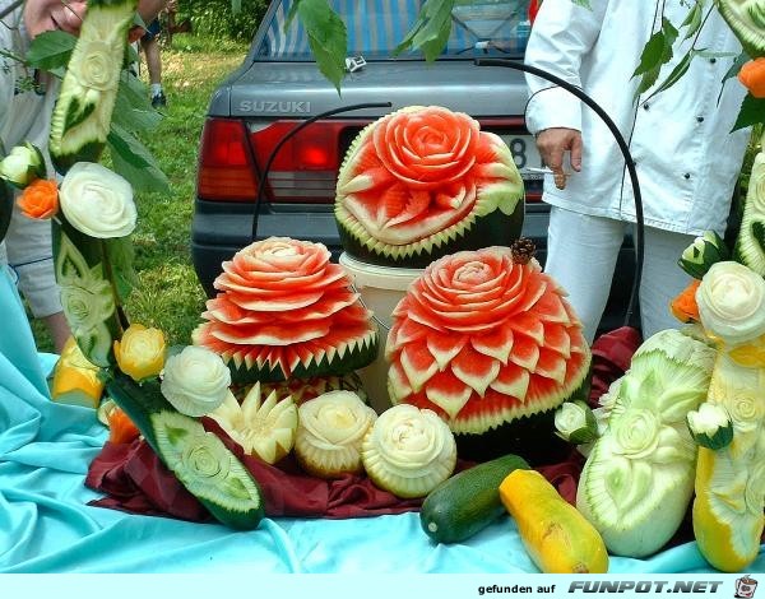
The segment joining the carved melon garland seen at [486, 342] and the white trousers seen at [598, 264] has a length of three feet.
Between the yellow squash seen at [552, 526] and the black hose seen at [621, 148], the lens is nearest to the yellow squash.
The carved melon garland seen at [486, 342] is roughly one foot across.
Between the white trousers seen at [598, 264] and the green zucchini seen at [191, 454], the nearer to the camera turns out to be the green zucchini.
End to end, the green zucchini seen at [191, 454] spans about one foot.
